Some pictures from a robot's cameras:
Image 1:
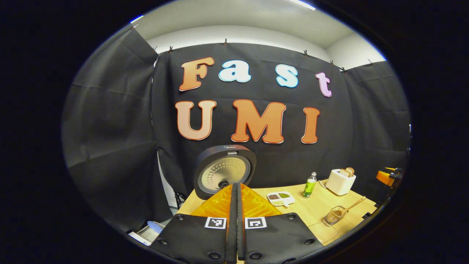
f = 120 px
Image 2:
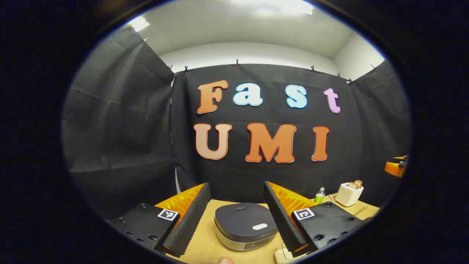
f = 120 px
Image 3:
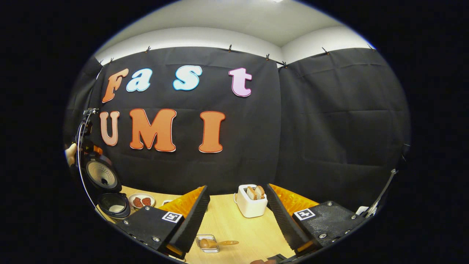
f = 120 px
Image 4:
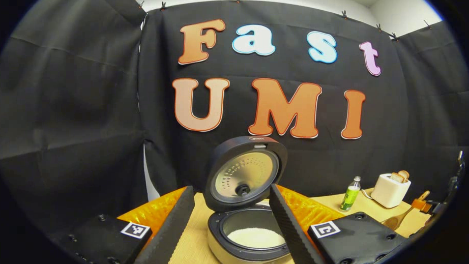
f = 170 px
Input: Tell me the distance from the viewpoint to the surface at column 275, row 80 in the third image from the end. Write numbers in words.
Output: Seventy-two centimetres
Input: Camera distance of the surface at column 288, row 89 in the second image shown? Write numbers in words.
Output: Seventy centimetres
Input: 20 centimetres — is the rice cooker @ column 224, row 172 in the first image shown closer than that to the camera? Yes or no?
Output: No
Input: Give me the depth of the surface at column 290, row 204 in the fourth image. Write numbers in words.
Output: Eleven centimetres
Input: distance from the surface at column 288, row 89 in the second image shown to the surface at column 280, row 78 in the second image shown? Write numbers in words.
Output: Thirteen centimetres
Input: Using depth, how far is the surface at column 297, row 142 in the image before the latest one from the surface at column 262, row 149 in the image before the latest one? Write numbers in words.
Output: Twenty-eight centimetres
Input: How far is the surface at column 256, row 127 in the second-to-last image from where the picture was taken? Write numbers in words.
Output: Eighty-six centimetres
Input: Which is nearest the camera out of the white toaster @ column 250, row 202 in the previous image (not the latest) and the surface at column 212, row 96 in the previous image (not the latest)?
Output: The white toaster @ column 250, row 202 in the previous image (not the latest)
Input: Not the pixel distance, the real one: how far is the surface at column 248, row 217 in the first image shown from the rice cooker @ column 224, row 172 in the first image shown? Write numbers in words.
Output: Thirty-two centimetres
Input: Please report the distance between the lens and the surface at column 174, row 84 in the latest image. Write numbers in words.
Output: Eighty-one centimetres
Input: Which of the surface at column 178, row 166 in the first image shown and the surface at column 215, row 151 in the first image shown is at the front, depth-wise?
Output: The surface at column 215, row 151 in the first image shown
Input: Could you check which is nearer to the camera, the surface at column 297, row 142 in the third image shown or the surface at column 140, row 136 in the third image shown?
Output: The surface at column 140, row 136 in the third image shown
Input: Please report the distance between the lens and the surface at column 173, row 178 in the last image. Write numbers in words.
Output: Ninety-eight centimetres
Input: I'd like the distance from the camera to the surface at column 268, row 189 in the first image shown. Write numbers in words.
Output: Seventy-three centimetres
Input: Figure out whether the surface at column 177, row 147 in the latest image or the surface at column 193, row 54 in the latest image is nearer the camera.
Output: The surface at column 193, row 54 in the latest image
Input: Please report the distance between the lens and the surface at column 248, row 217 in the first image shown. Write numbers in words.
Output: Seven centimetres
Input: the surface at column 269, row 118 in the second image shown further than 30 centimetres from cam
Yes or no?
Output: Yes
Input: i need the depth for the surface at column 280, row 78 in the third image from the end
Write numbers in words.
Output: Seventy-two centimetres
